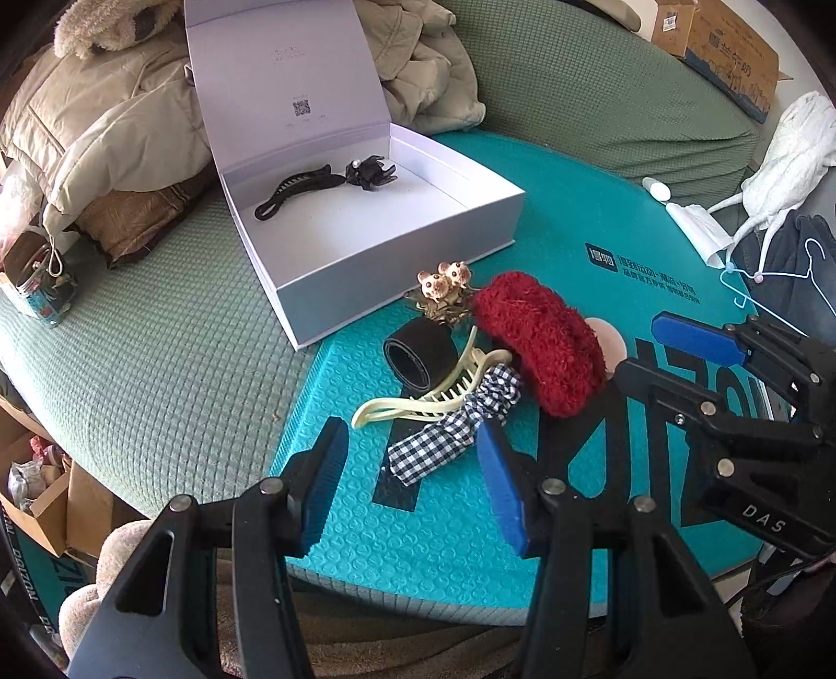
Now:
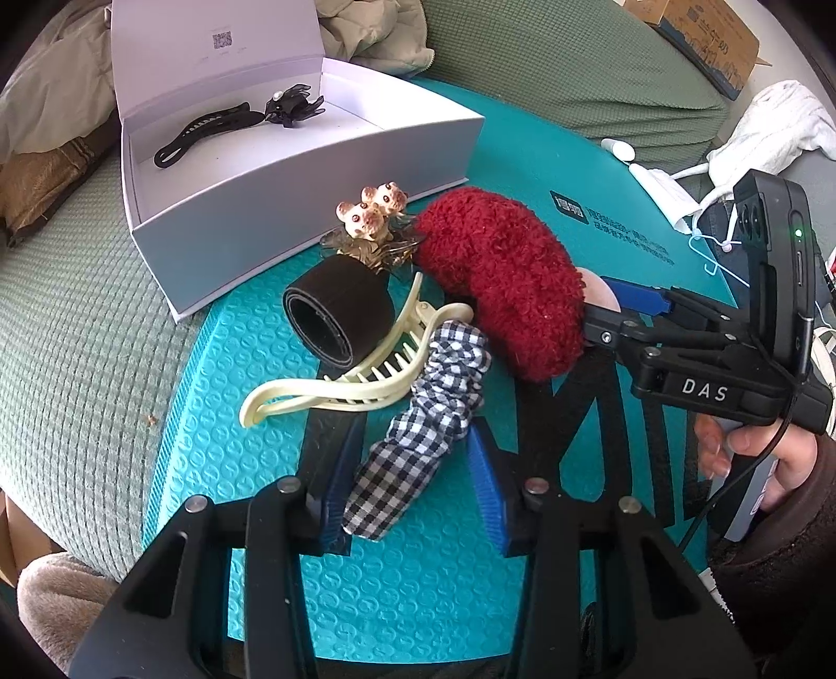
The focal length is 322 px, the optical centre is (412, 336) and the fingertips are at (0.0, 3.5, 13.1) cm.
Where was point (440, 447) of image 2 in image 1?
[469, 439]
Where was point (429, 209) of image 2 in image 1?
[486, 287]
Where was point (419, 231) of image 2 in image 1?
[478, 302]
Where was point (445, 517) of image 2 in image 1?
[482, 491]
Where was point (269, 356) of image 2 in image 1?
[368, 378]
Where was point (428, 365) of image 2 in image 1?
[479, 388]
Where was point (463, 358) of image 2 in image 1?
[502, 390]
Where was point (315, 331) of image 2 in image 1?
[405, 367]
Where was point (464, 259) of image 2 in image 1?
[508, 325]
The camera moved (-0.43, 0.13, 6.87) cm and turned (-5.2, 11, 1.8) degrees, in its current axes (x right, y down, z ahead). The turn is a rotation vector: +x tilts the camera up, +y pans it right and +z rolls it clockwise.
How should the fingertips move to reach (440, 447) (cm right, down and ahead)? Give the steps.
Same point in image 1: (469, 439)
Lens distortion: small
Corrected for the turn = (469, 439) rotated by (5.2, -11, -1.8) degrees = (409, 405)
Disparity in y = 405 - 447 = -42 px
Pixels from centre = 405 - 336 = 69 px
Depth = (focal length * move down - pixels from centre * move ahead) / disparity = (322 * 0.13 - 69 * 6.87) / (-42) = (41.86 - 474.03) / (-42) = -432.17 / (-42) = 10.3 cm
Right of the camera = (x - centre x) * depth / focal length = (440 - 412) * 10.3 / 322 = 0.9 cm
Down from the camera = (y - centre y) * depth / focal length = (447 - 336) * 10.3 / 322 = 3.6 cm
Offset = (right, down, depth) - fingertips = (0.9, 3.6, 10.3) - (0.0, 3.5, 13.1) = (0.9, 0.1, -2.8) cm
Between the fingers? maybe
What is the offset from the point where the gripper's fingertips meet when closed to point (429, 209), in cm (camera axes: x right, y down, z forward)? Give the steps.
Same point in image 1: (486, 287)
Lens distortion: too large to triangulate
Depth by eye: about 14.4 cm
Right of the camera: about 0.8 cm
Down from the camera: about -6.0 cm
Offset = (right, down, depth) - fingertips = (0.8, -6.0, 14.4) - (0.0, 3.5, 13.1) = (0.8, -9.5, 1.3) cm
Between the fingers? no
